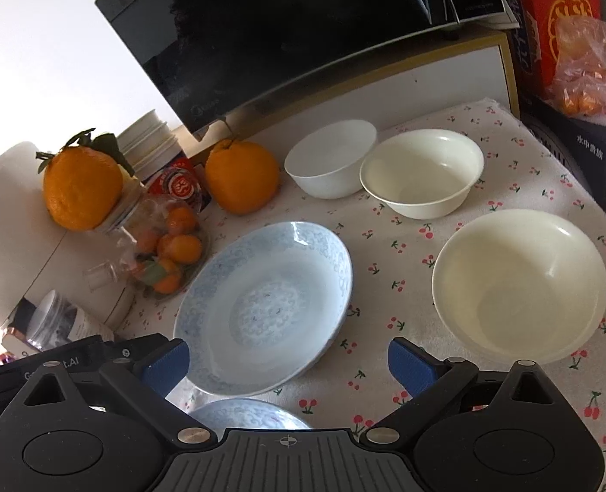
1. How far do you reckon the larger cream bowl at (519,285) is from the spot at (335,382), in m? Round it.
0.15 m
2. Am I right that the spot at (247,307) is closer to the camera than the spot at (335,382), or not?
no
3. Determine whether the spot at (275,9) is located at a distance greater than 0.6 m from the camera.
no
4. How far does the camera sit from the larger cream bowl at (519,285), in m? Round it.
0.19 m
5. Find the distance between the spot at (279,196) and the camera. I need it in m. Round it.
0.41 m
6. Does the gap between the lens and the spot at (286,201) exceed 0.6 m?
no
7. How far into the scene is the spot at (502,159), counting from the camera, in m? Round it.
0.28 m
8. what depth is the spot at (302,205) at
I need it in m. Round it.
0.37 m
